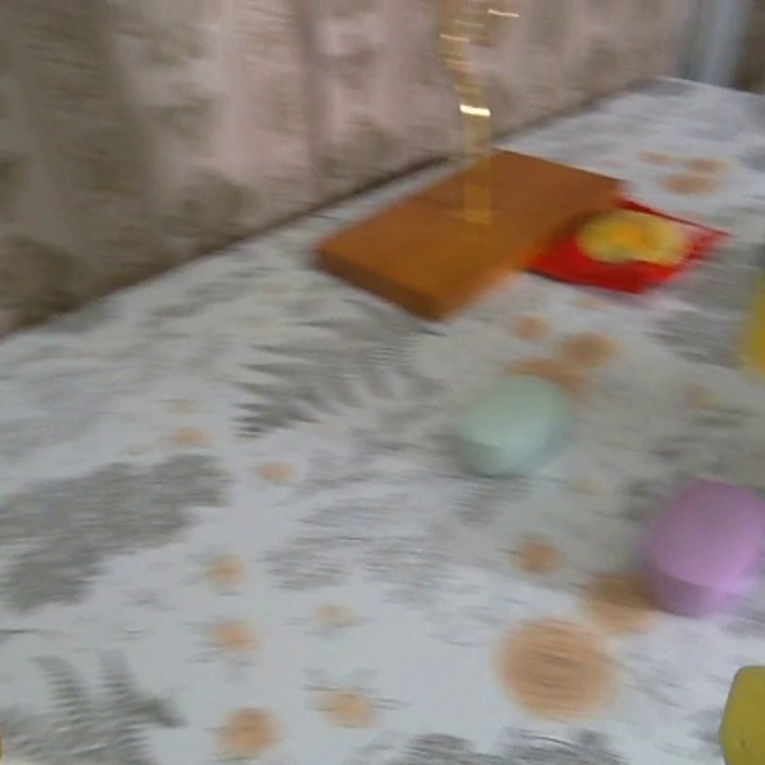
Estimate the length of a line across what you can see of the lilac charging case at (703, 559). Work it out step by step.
True span ≈ 5.7 cm
Opposite edges: (688, 615), (725, 484)
Span in pixels = sqrt((725 - 688)^2 + (615 - 484)^2) = 136 px
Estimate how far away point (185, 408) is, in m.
0.411
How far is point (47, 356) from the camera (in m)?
0.466
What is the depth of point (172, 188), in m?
0.520
